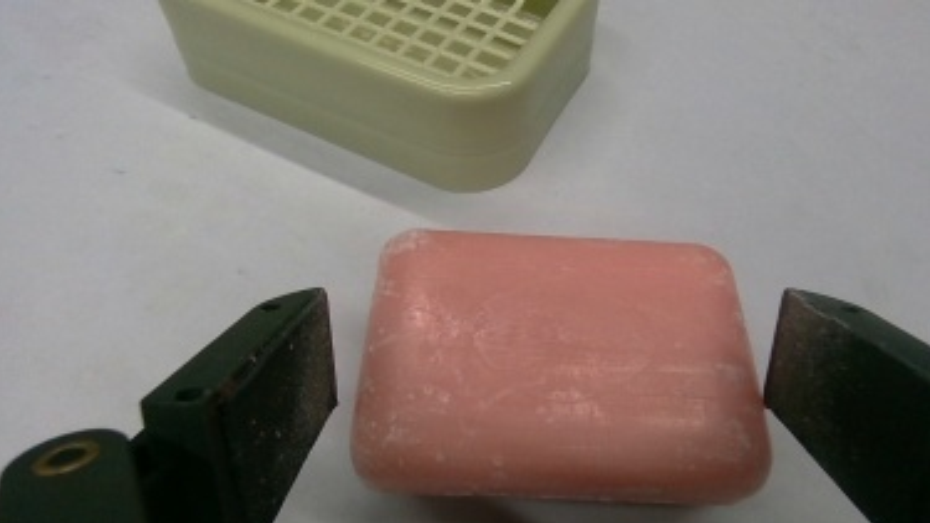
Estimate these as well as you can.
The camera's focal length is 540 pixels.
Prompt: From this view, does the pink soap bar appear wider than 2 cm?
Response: Yep

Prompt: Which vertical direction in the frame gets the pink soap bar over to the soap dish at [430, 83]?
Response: up

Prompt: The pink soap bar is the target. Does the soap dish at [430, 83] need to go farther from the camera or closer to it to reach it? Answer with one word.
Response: closer

